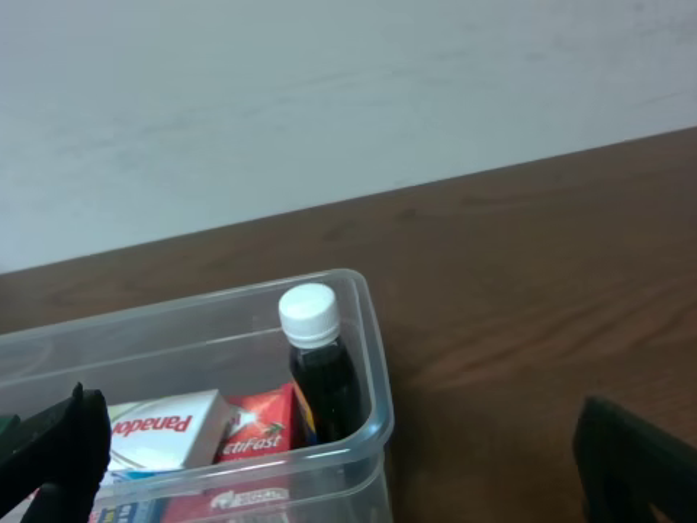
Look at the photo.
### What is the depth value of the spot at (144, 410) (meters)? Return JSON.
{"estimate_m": 0.243}

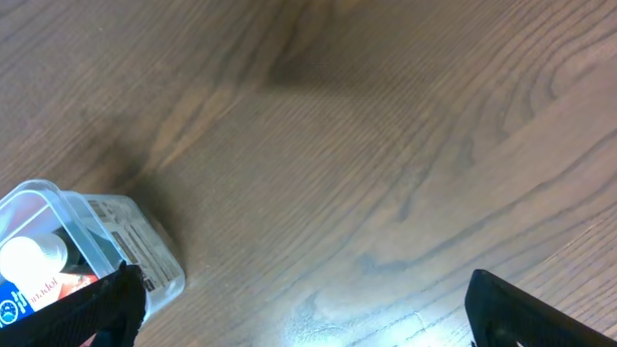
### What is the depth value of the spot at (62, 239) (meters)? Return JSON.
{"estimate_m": 0.217}

